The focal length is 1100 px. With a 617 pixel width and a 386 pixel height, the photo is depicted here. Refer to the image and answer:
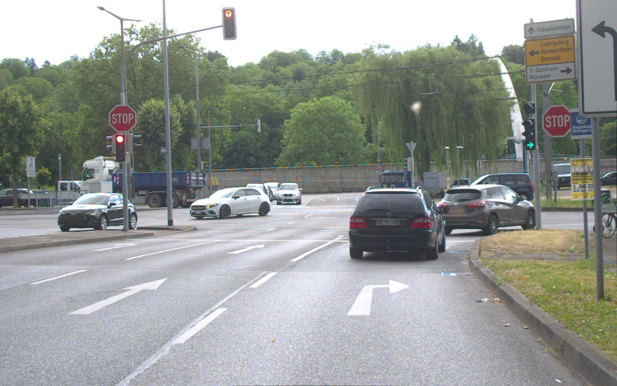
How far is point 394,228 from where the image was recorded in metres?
21.5

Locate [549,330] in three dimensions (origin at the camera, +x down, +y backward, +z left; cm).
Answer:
(133, -1043, -230)

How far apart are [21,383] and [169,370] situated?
1.17 meters

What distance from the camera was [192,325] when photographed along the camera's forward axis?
38.0 ft

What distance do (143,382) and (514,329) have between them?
175 inches

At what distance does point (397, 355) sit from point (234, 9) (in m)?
26.3

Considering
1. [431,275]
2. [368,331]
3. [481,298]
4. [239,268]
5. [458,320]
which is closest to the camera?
[368,331]

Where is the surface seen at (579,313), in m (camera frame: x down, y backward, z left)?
(1.26, -11.23, -2.78)

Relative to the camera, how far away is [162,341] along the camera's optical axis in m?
10.5

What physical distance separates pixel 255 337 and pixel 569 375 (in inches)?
128

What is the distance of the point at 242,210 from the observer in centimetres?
5151

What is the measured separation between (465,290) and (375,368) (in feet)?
21.7

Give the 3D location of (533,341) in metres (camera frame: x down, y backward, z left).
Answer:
(1.43, -10.39, -2.15)

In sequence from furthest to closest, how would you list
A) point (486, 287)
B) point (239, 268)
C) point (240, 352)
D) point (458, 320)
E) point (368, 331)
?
point (239, 268), point (486, 287), point (458, 320), point (368, 331), point (240, 352)

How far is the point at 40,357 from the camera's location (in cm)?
942

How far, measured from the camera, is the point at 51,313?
1258 centimetres

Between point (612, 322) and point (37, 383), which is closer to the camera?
point (37, 383)

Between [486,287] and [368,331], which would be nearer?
[368,331]

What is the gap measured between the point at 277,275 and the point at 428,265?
4079 millimetres

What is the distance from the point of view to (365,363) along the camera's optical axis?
9183 millimetres

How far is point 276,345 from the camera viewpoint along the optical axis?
1003cm

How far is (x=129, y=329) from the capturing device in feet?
37.0

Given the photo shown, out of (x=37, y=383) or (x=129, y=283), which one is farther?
(x=129, y=283)
